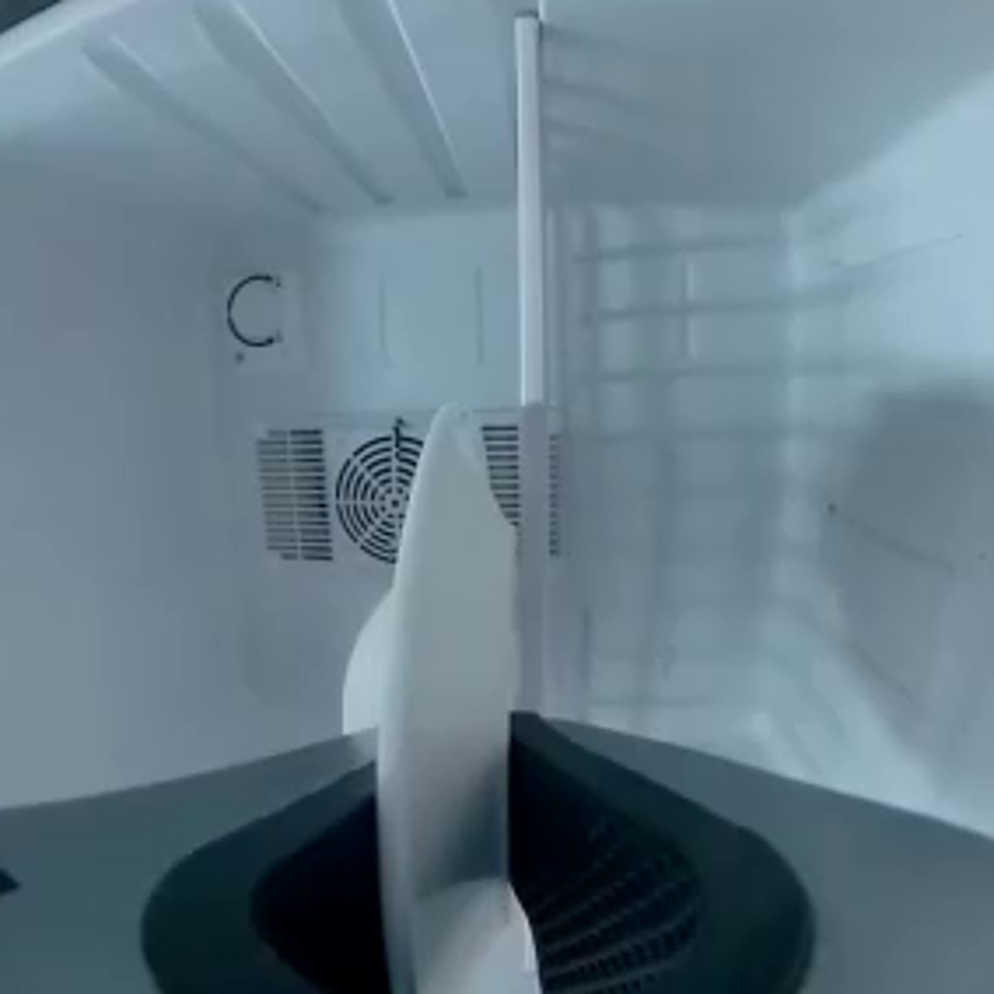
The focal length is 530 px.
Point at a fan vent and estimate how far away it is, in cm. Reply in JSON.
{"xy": [295, 502], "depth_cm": 32.9}
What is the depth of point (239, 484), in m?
0.332
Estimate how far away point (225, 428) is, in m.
0.326
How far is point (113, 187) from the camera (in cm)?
20.3
